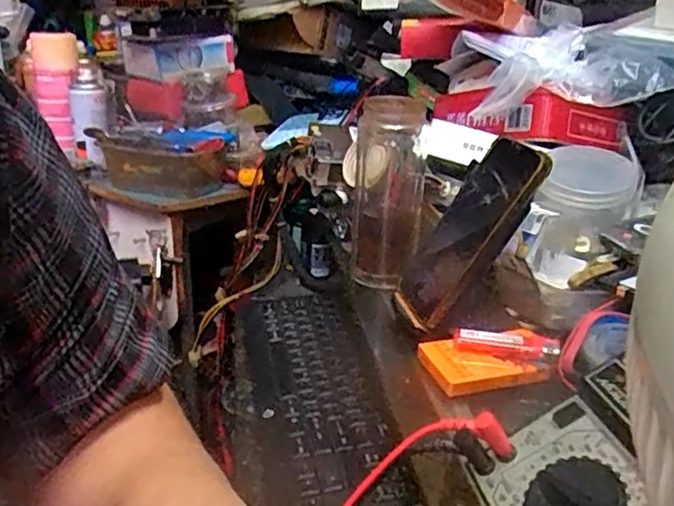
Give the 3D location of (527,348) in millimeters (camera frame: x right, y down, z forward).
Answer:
(144, 72, 475)

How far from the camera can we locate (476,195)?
2.037 ft

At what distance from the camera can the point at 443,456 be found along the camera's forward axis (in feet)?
1.067

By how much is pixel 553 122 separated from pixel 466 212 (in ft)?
0.400

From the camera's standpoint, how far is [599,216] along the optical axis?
0.553m

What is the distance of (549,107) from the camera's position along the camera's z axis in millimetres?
611

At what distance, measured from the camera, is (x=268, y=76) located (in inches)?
43.28

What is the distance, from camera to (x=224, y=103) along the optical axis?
0.929 meters

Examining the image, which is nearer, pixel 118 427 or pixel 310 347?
pixel 118 427

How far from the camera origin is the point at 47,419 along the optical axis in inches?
12.13

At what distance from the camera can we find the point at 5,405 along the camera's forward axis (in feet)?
0.955

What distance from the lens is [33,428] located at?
1.003 ft

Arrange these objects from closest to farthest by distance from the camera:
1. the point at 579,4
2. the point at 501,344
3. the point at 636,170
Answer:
the point at 501,344 → the point at 636,170 → the point at 579,4

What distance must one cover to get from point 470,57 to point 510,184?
188 mm

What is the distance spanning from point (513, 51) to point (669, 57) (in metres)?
0.141

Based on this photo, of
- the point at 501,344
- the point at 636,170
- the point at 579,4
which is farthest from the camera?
the point at 579,4

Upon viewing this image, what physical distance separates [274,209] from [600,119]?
41.6 cm

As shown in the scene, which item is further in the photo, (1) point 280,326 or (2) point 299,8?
(2) point 299,8

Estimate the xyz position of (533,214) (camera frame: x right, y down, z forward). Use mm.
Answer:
(159, -31, 510)

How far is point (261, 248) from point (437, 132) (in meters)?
0.314

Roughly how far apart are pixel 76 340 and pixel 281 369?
1.252 ft

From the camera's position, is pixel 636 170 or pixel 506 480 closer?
pixel 506 480

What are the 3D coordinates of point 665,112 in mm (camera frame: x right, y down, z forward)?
(311, -132, 596)
